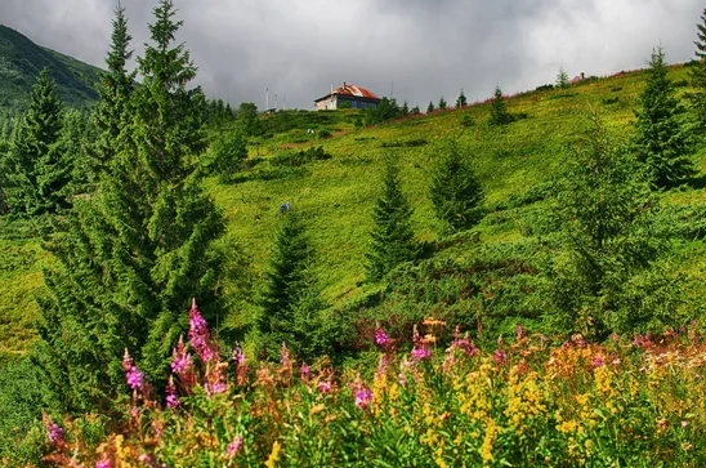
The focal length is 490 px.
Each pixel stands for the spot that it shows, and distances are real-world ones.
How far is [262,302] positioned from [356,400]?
1596 cm

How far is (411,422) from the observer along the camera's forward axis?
319 cm

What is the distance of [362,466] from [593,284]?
8.92 meters

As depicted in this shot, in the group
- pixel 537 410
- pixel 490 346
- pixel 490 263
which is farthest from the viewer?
pixel 490 263

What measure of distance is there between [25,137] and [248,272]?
37271mm

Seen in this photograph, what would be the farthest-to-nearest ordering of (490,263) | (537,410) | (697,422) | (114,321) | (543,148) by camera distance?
(543,148) → (490,263) → (114,321) → (697,422) → (537,410)

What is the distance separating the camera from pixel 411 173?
4276 centimetres

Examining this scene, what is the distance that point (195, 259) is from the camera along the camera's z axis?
15.3m

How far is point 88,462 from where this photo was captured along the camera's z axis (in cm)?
349

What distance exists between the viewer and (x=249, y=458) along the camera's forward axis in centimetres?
280

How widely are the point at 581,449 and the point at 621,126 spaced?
41247 millimetres

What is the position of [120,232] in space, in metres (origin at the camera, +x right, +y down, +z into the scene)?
(-7.15, -0.04, 15.21)

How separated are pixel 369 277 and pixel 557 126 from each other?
91.7ft

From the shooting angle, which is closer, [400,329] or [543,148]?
[400,329]

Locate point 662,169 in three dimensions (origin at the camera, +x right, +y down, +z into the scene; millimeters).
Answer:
(15654, -3255, 24744)

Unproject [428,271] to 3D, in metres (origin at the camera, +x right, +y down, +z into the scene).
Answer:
(3.20, 1.59, 20.89)

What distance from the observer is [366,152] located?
5003 cm

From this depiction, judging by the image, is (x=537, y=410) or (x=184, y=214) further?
(x=184, y=214)

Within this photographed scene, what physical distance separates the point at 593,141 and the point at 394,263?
15.0 meters

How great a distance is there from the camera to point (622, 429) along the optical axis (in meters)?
3.34

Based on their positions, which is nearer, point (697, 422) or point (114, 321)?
point (697, 422)

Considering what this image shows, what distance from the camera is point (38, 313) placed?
1180 inches

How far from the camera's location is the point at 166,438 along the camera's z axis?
3383 mm
